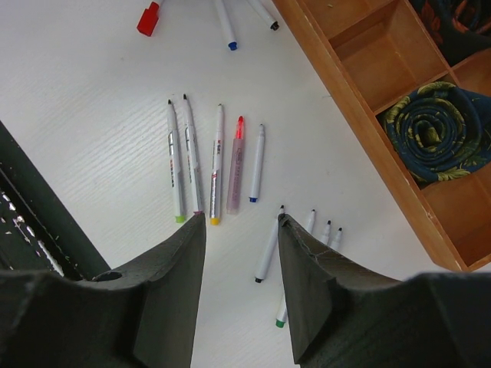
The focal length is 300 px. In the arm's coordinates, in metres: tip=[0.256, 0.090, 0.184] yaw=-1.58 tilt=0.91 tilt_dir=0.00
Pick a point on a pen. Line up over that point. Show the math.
Pen: pixel (192, 146)
Spot straight below the gripper: (244, 204)
Offset right in the image ≈ -0.056 m
Offset up in the image ≈ 0.062 m
Image right, in the arm's axes = (cos(yaw), sin(yaw)) = (cos(-1.58), sin(-1.58)) = (-0.009, -1.000)
Image up, in the arm's axes = (-sin(yaw), cos(yaw)) = (1.000, -0.009)
Move = offset right * image right + offset up * image up = -0.056 * (-0.009, -1.000) + 0.062 * (1.000, -0.009) = (0.063, 0.055) m
New position = tip + move = (0.256, 0.090) + (0.063, 0.055) = (0.319, 0.145) m
Distance to move = sqrt(0.063^2 + 0.055^2) = 0.084 m
Lined up already (within 0.02 m)? 0.084 >= 0.02, so no
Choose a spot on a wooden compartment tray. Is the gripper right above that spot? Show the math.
Wooden compartment tray: pixel (365, 46)
Spot straight below the gripper: (244, 204)
Offset right in the image ≈ 0.131 m
Offset up in the image ≈ 0.170 m
Image right, in the arm's axes = (cos(yaw), sin(yaw)) = (cos(-1.58), sin(-1.58)) = (-0.009, -1.000)
Image up, in the arm's axes = (-sin(yaw), cos(yaw)) = (1.000, -0.009)
Move = offset right * image right + offset up * image up = 0.131 * (-0.009, -1.000) + 0.170 * (1.000, -0.009) = (0.169, -0.133) m
New position = tip + move = (0.256, 0.090) + (0.169, -0.133) = (0.425, -0.043) m
Distance to move = sqrt(0.169^2 + (-0.133)^2) = 0.215 m
Lined up (within 0.02 m)? 0.215 >= 0.02, so no
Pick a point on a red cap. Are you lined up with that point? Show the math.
Red cap: pixel (149, 19)
Spot straight below the gripper: (244, 204)
Offset right in the image ≈ -0.103 m
Offset up in the image ≈ 0.200 m
Image right, in the arm's axes = (cos(yaw), sin(yaw)) = (cos(-1.58), sin(-1.58)) = (-0.009, -1.000)
Image up, in the arm's axes = (-sin(yaw), cos(yaw)) = (1.000, -0.009)
Move = offset right * image right + offset up * image up = -0.103 * (-0.009, -1.000) + 0.200 * (1.000, -0.009) = (0.201, 0.101) m
New position = tip + move = (0.256, 0.090) + (0.201, 0.101) = (0.457, 0.191) m
Distance to move = sqrt(0.201^2 + 0.101^2) = 0.225 m
Lined up (within 0.02 m)? 0.225 >= 0.02, so no
